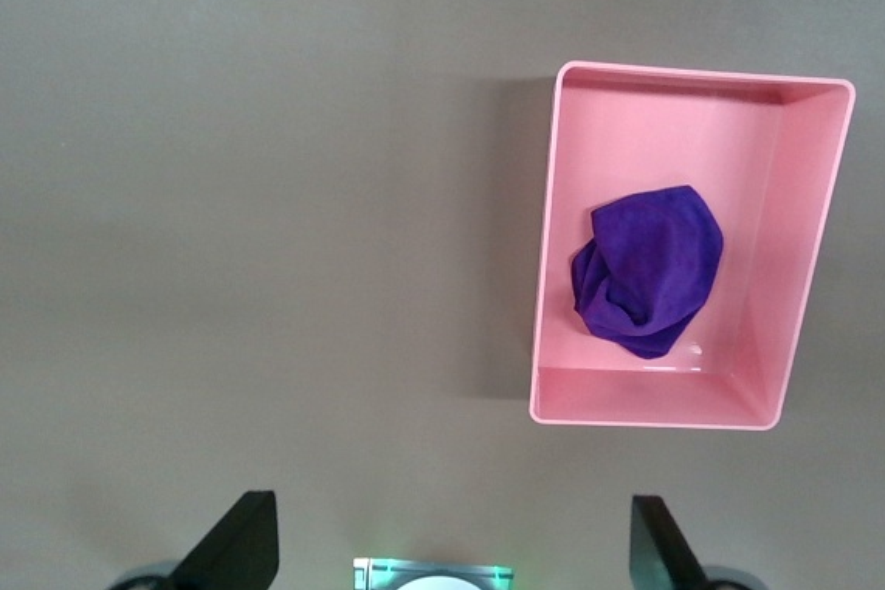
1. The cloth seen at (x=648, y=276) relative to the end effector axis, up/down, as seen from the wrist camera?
up: 2.5 cm
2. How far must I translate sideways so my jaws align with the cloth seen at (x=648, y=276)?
right: 15.5 cm
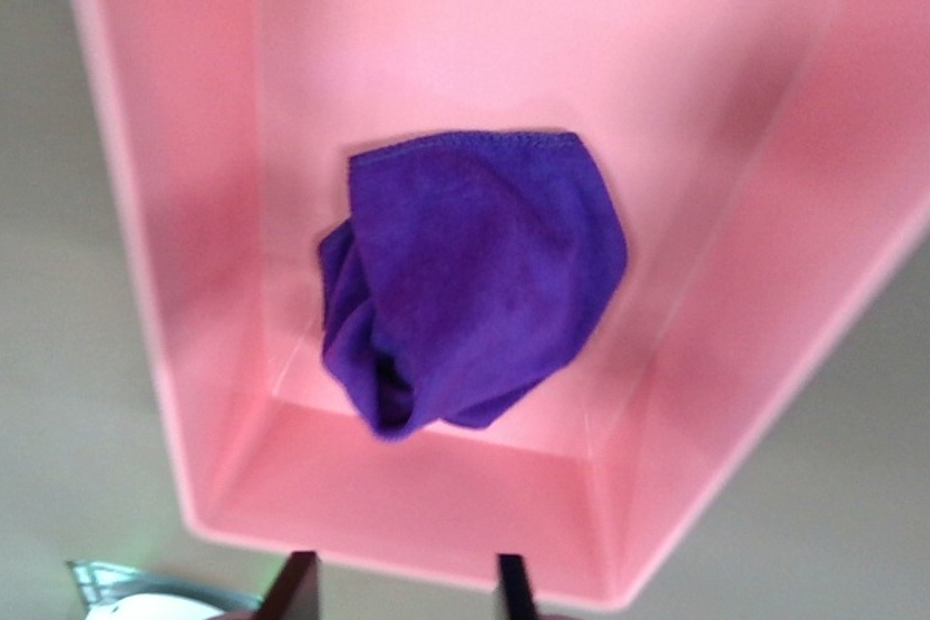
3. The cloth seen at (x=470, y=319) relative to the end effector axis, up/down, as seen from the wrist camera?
up: 6.8 cm
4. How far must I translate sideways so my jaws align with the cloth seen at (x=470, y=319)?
right: 2.1 cm
